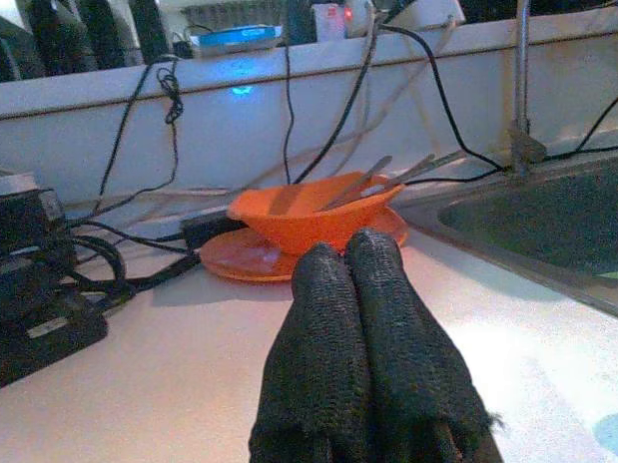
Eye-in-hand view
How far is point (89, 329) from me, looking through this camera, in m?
0.317

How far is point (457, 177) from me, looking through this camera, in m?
0.650

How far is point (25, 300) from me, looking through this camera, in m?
0.282

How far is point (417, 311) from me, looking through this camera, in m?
0.068

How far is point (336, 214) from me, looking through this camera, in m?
0.356

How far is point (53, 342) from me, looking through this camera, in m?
0.299

